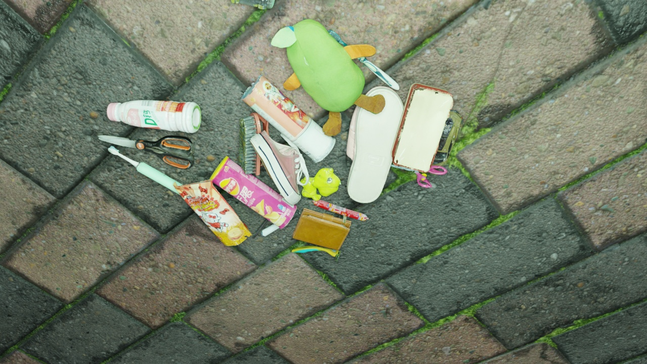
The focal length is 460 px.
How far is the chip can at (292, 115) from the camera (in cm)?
100.1
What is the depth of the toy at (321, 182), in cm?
112.1
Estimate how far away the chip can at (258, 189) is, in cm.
111.3
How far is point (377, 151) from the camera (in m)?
1.005
